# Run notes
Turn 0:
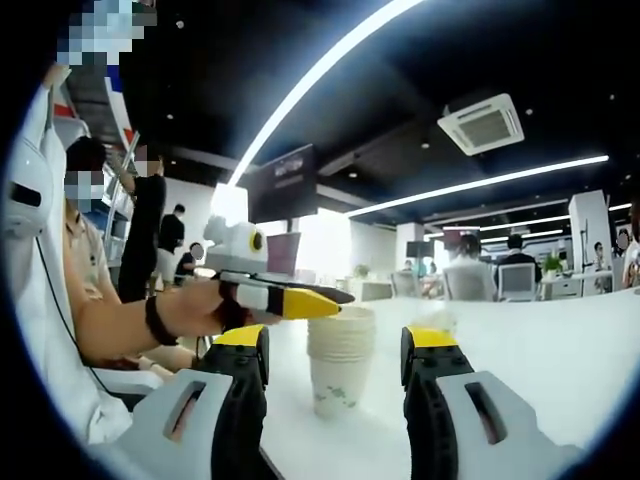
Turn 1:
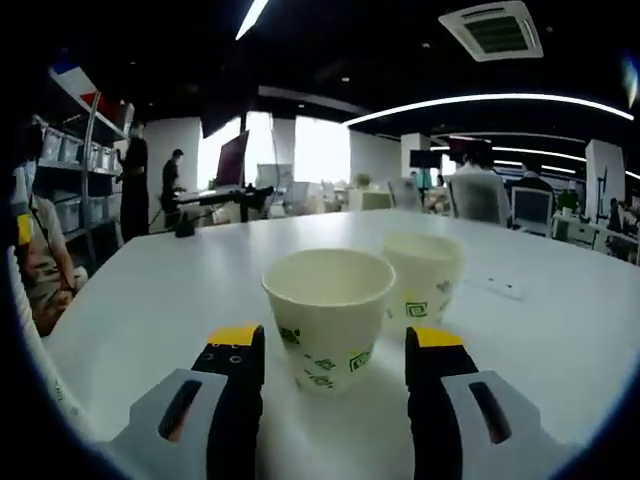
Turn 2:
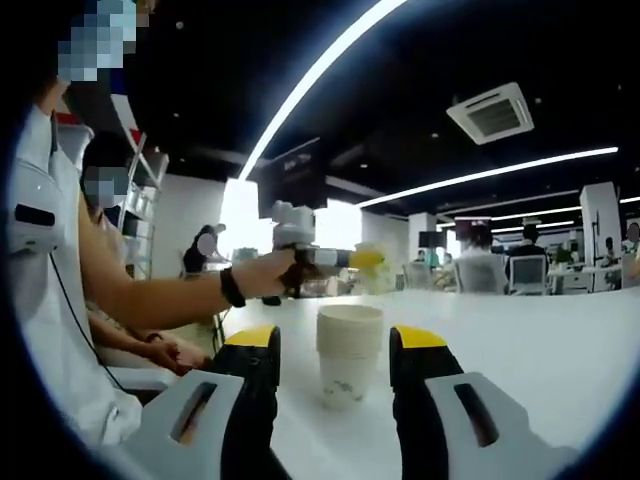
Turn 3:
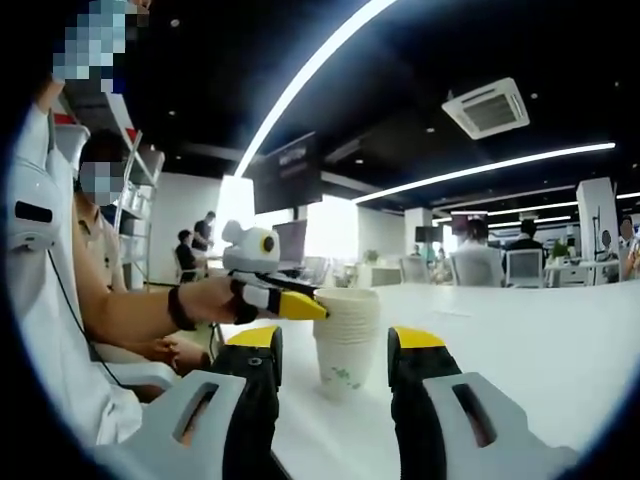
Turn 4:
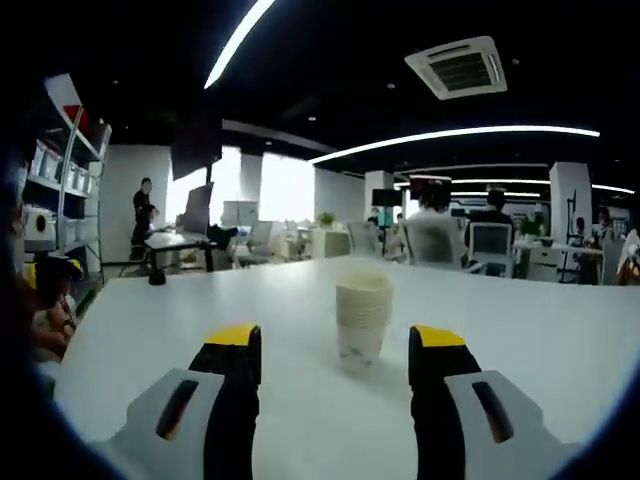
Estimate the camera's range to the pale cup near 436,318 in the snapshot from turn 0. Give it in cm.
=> 38.1 centimeters
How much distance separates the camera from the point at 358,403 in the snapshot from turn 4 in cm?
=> 18.5 centimeters
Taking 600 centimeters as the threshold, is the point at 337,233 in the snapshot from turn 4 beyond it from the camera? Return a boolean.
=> False
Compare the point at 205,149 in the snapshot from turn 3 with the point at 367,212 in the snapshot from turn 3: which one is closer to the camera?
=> The point at 205,149 in the snapshot from turn 3
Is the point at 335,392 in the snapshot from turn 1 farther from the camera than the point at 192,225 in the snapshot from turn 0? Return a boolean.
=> False
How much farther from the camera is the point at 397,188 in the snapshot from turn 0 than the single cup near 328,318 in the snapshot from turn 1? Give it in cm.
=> 444.9 centimeters
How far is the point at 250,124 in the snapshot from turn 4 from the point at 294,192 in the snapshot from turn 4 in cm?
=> 230.4 centimeters
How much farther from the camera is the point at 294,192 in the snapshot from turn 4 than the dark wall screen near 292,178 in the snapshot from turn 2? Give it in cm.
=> 447.3 centimeters
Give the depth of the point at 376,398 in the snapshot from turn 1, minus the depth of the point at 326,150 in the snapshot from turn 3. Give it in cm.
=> -370.1 centimeters
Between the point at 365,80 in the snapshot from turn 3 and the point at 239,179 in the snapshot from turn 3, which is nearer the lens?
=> The point at 365,80 in the snapshot from turn 3
